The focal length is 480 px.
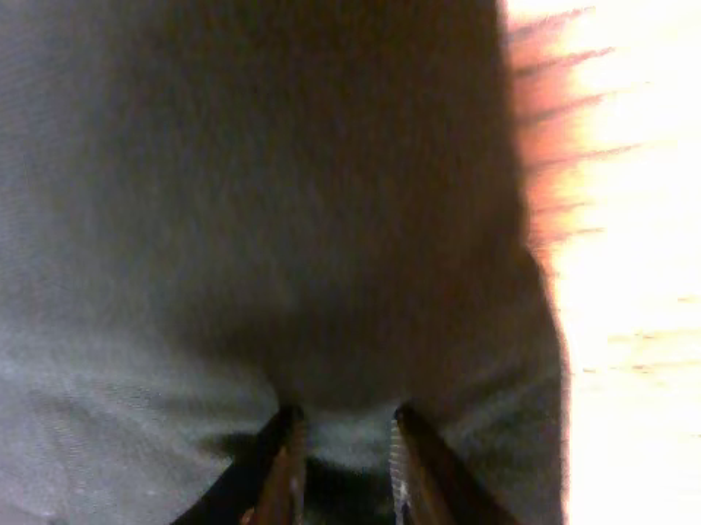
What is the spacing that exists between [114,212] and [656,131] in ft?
0.39

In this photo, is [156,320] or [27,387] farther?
[27,387]

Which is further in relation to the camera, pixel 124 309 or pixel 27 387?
pixel 27 387

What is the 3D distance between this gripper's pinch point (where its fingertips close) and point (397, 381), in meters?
0.03

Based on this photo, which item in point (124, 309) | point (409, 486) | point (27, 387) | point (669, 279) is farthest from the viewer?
point (27, 387)

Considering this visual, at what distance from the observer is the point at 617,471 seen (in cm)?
12.3

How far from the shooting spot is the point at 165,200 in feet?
0.36

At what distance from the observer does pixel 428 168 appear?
0.325 ft

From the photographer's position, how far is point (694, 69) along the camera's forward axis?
87 mm

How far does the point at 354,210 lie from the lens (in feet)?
0.34

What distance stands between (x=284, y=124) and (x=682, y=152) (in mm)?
80

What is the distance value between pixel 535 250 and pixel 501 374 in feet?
0.10

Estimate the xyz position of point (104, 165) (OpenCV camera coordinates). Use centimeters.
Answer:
(-5.8, -2.3, 11.0)

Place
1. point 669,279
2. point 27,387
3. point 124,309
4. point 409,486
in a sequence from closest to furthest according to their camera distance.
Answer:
point 409,486
point 669,279
point 124,309
point 27,387

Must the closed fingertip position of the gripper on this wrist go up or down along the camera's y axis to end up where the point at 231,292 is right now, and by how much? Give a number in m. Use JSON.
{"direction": "up", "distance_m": 0.027}

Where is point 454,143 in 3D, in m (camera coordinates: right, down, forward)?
(0.021, -0.024, 0.097)

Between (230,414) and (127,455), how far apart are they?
47mm

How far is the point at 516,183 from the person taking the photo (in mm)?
100

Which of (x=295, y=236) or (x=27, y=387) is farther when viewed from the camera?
(x=27, y=387)

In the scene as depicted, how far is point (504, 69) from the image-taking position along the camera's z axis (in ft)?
0.30

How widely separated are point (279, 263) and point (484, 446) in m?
0.07

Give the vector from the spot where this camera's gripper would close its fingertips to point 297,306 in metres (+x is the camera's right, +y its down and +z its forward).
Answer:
(-0.012, -0.024, 0.020)

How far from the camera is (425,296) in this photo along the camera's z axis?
4.30 inches

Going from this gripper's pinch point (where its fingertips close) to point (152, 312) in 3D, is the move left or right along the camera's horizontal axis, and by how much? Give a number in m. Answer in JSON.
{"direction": "left", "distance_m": 0.050}

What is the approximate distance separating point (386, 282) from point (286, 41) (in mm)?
55

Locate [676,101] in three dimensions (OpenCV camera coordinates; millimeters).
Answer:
(62, -31, 89)

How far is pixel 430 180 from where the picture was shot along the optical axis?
0.327 feet
